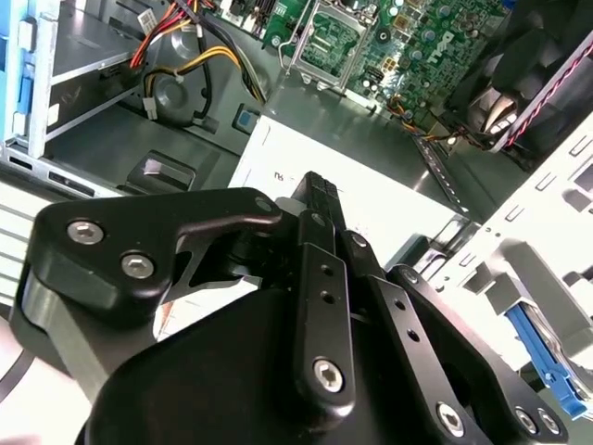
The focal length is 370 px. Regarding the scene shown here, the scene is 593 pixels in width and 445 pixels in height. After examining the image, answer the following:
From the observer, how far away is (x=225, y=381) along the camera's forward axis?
6.2cm

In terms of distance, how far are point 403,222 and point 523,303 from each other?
0.912ft

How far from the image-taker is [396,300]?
0.093m

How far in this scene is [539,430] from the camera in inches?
2.90

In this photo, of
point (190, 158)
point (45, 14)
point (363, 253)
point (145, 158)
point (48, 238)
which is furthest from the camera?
point (190, 158)

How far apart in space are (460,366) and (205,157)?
0.290m

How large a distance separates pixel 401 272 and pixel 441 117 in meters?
0.168

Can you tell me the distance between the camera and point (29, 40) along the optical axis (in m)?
0.172

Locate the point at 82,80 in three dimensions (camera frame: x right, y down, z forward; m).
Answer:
(-0.134, -0.089, 0.229)

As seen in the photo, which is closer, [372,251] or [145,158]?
[372,251]

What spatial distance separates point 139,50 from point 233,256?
0.750ft

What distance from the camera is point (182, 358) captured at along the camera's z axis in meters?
0.063

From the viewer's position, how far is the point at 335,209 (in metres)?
0.143

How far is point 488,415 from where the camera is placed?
7.9 cm

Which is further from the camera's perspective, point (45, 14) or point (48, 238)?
point (45, 14)

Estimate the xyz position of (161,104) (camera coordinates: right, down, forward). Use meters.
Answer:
(-0.124, -0.108, 0.339)

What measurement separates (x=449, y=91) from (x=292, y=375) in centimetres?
31.8

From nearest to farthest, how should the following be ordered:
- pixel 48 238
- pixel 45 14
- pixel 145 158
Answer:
pixel 48 238, pixel 45 14, pixel 145 158

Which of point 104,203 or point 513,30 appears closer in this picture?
point 104,203

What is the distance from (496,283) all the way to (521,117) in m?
0.311

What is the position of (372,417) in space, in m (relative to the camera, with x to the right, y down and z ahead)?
(0.014, 0.036, 0.067)

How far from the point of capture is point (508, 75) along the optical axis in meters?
0.214

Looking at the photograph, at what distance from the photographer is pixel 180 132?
350 millimetres
